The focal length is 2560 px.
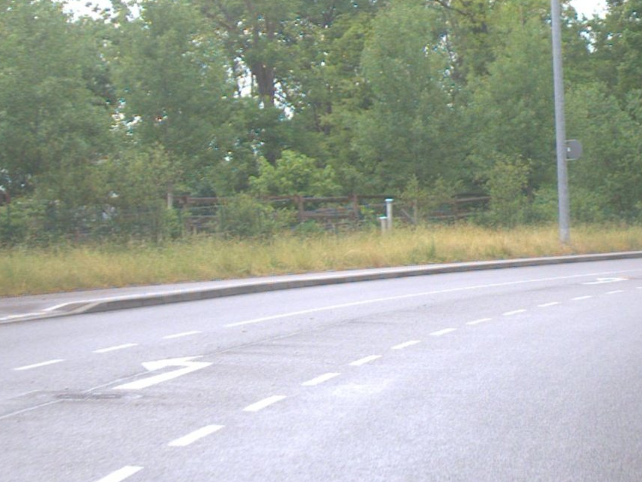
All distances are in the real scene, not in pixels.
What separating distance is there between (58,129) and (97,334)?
1123 inches

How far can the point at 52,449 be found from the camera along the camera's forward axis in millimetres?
16027

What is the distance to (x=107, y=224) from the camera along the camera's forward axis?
189ft

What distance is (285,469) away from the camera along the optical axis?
15018 millimetres

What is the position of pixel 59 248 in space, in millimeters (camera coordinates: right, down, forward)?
(-5262, 151, 51475)

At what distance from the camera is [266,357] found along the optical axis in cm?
2557

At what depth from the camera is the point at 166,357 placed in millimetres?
25445

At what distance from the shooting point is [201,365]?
24.1m

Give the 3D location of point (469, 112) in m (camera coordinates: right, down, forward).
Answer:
(4.60, -3.94, 79.36)

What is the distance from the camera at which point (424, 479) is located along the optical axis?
14.6m

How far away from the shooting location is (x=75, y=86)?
57494mm

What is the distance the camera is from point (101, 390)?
832 inches

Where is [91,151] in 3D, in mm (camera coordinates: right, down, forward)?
(-5241, -2018, 58437)
